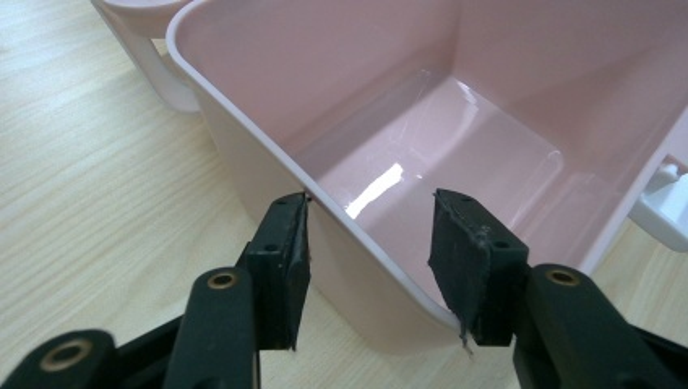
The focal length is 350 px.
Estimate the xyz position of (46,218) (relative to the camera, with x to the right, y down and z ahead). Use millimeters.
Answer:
(-188, 15, 220)

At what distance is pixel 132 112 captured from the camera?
26.5 cm

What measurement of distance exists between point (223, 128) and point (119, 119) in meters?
0.186

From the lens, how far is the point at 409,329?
3.87 inches

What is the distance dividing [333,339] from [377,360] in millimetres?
27

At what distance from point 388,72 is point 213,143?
14.2 cm

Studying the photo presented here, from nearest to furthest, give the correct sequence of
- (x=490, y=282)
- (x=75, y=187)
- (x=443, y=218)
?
(x=490, y=282)
(x=443, y=218)
(x=75, y=187)

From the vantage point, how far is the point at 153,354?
6.3 cm

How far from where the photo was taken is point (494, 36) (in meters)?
0.251

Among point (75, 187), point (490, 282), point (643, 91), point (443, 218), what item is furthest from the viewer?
point (75, 187)

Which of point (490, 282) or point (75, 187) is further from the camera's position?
point (75, 187)

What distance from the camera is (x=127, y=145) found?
251mm

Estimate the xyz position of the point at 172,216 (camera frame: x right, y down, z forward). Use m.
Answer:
(-0.111, 0.014, 0.227)

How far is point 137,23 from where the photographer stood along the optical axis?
0.133m

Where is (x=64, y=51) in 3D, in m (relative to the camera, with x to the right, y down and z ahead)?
(-0.234, -0.120, 0.292)

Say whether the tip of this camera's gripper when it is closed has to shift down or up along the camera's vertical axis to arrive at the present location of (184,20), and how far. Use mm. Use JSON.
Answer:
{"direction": "up", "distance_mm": 62}

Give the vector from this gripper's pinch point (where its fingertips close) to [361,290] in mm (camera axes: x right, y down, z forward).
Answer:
(-4, 25, 4)

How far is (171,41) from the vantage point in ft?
0.339

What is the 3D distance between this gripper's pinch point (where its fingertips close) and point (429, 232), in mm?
125

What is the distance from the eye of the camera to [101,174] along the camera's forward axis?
23.8cm

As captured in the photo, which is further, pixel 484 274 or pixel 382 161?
pixel 382 161

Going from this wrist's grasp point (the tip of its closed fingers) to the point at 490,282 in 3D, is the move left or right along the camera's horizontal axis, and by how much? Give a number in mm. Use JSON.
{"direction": "right", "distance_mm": 20}

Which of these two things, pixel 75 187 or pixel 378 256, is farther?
pixel 75 187

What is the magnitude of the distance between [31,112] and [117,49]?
8.3cm

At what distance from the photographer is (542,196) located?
246mm

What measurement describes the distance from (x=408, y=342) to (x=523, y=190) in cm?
17.5

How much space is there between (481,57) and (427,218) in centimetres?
13.5
